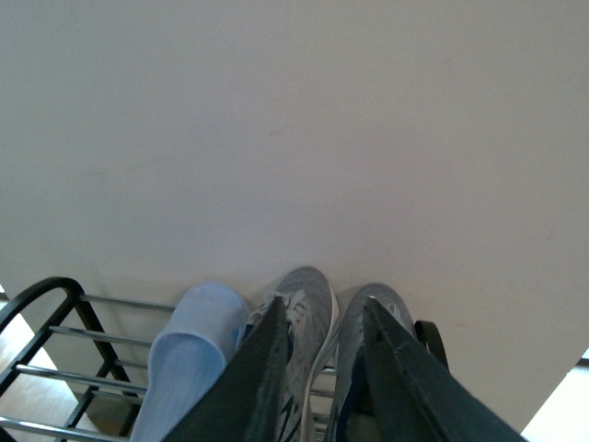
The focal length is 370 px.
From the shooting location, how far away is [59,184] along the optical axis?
451 millimetres

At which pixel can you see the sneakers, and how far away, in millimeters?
(308, 314), 383 millimeters

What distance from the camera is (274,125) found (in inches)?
14.56

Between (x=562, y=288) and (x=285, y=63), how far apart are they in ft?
1.389

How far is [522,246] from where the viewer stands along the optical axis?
0.417 metres

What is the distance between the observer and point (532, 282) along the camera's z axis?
44.6 cm

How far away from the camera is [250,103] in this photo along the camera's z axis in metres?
0.360

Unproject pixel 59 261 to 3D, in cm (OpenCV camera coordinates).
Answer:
(-34.2, 5.3, 52.8)

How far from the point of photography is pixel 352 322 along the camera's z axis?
40.2cm

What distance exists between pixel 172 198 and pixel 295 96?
195 millimetres

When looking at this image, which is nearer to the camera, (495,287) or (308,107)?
(308,107)

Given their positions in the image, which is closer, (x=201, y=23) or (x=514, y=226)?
(x=201, y=23)

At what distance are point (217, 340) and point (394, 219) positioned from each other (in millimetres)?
237

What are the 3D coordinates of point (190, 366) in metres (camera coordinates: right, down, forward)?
(-0.120, 0.161, 0.418)

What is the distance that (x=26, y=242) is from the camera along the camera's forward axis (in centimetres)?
51.6

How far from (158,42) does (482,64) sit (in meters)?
0.291

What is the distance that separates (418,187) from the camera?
0.390 metres

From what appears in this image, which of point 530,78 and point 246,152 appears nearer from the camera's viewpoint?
point 530,78
